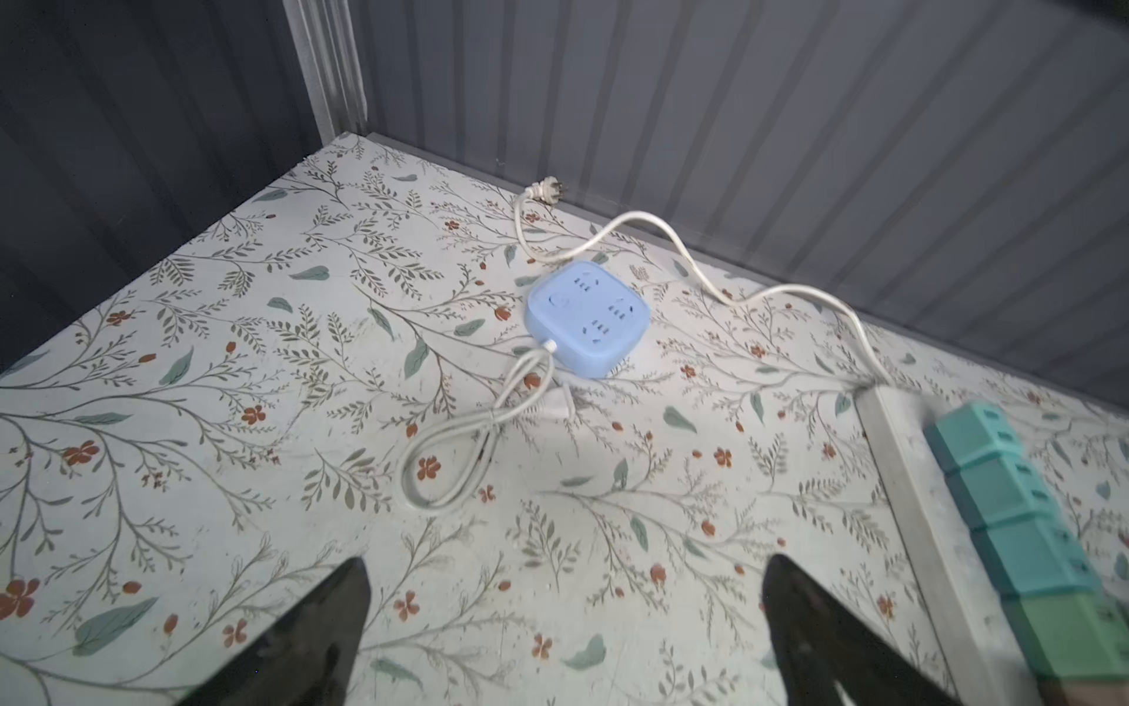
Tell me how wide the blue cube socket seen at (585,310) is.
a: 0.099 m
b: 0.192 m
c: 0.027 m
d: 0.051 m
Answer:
a
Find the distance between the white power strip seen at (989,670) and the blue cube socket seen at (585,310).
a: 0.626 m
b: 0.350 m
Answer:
b
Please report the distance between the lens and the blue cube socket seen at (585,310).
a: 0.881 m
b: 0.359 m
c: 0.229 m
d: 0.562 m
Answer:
b
